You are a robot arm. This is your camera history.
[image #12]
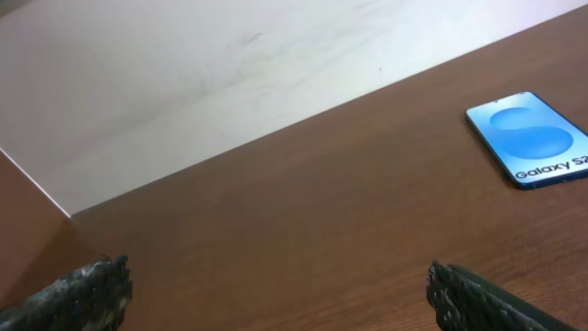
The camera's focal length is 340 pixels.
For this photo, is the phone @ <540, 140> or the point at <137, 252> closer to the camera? the phone @ <540, 140>
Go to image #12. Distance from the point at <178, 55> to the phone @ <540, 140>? 20.5 inches
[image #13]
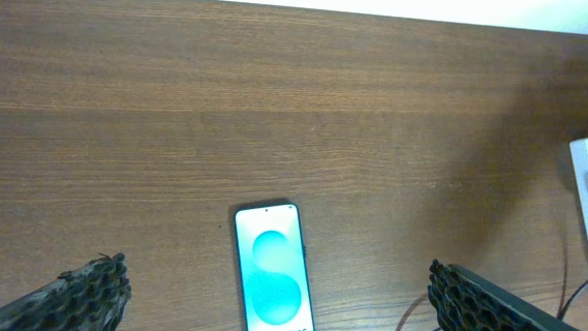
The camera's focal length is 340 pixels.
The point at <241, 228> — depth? 14.9 inches
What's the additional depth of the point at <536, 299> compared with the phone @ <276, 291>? 4.0 inches
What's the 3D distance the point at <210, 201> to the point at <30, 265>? 7.3 inches
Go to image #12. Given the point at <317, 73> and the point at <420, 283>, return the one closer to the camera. the point at <420, 283>
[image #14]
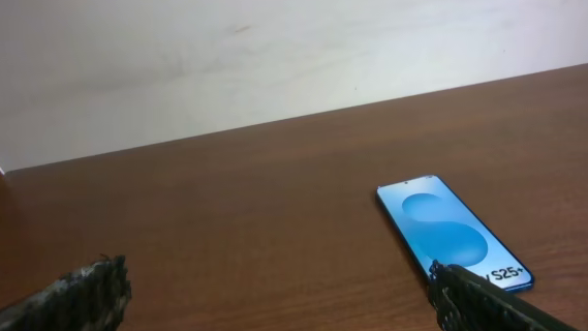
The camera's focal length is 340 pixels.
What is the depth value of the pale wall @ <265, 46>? 22.1 inches
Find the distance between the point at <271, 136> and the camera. 22.7 inches
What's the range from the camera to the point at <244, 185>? 18.1 inches
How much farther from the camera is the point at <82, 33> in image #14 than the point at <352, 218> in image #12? 6.8 inches
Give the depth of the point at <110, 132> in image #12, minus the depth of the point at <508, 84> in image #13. 3.6 inches
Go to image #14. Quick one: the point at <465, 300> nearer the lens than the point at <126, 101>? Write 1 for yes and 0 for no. 1
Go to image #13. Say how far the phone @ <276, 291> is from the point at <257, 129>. 7.4 inches
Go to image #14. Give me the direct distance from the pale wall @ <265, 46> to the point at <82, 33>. 11.8 inches
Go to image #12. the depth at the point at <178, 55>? 22.1 inches
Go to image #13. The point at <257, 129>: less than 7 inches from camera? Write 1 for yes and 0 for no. 0
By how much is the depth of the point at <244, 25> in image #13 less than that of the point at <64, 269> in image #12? 3.7 inches
